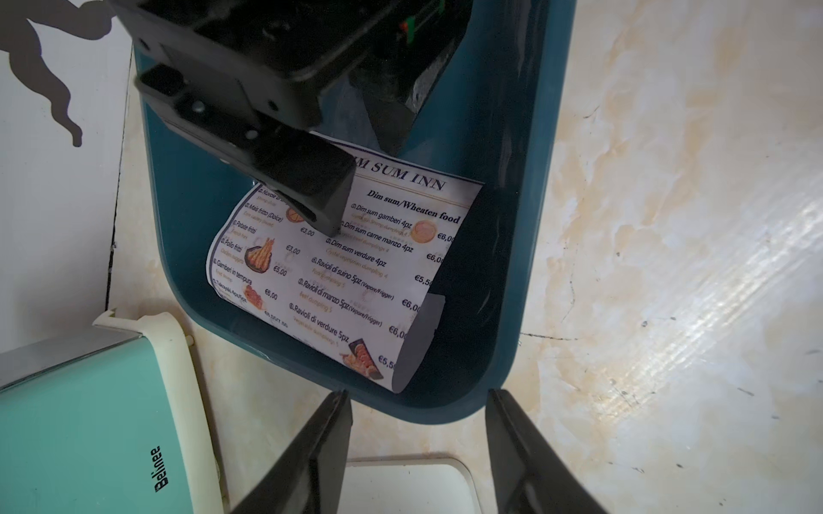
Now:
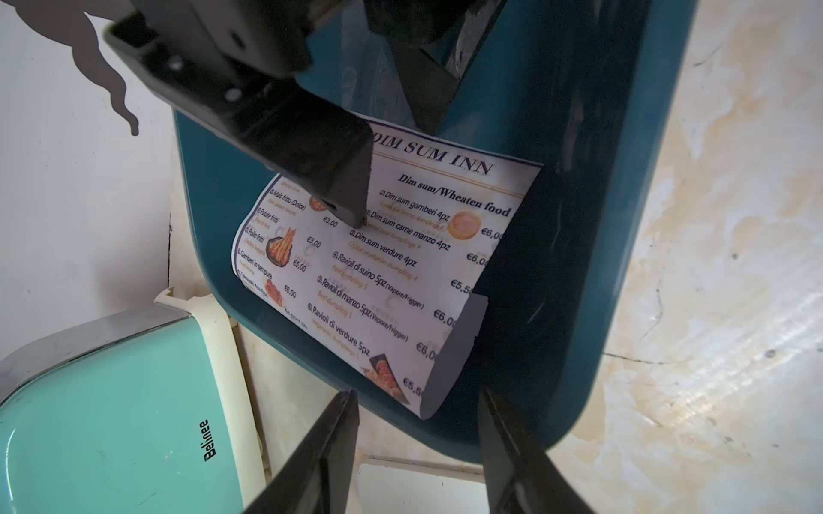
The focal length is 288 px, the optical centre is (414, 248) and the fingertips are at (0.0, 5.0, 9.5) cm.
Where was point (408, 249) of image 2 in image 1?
[378, 252]
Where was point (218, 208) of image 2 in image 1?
[189, 221]
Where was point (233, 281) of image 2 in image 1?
[204, 291]
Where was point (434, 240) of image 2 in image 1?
[400, 244]
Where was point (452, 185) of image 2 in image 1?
[413, 198]
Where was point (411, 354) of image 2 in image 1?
[385, 335]
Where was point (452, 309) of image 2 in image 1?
[416, 298]
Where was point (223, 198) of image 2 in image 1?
[195, 212]
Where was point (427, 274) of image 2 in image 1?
[395, 272]
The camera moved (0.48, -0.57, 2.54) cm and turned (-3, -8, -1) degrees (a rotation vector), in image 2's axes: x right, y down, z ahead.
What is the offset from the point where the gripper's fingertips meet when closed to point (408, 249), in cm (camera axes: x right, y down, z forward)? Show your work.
Same point in image 1: (378, 252)
Lens distortion: small
With the camera's turn undone = (378, 252) rotated by (3, 8, 1) degrees = (418, 237)
Disparity in y = 237 - 249 = -12 px
Pixels from centre = 237 - 248 = -11 px
Depth = (focal length · move down - pixels from centre · move ahead) / disparity = (288 · (-0.57) - (-11) · 2.54) / (-12) = (-164.16 - (-27.94)) / (-12) = -136.22 / (-12) = 11.4 cm
Right of the camera = (x - centre x) · depth / focal length = (408 - 414) · 11.4 / 288 = -0.2 cm
Down from the camera = (y - centre y) · depth / focal length = (249 - 248) · 11.4 / 288 = 0.0 cm
From the fingertips = (right, down, depth) - fingertips = (-0.2, 0.0, 11.4) - (0.0, 5.0, 9.5) = (-0.2, -5.0, 1.9) cm
Would closing now pinch that exact spot? no
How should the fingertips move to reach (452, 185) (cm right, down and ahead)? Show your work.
Same point in image 1: (413, 198)
Lens distortion: small
With the camera's turn undone = (413, 198) rotated by (3, 8, 1) degrees = (455, 182)
Disparity in x = 455 - 452 = 3 px, too small to triangulate
Depth by eye ≈ 12.8 cm
Right of the camera ≈ 1.7 cm
Down from the camera ≈ -2.6 cm
From the fingertips = (right, down, depth) - fingertips = (1.7, -2.6, 12.8) - (0.0, 5.0, 9.5) = (1.7, -7.6, 3.3) cm
Would closing now pinch that exact spot? no
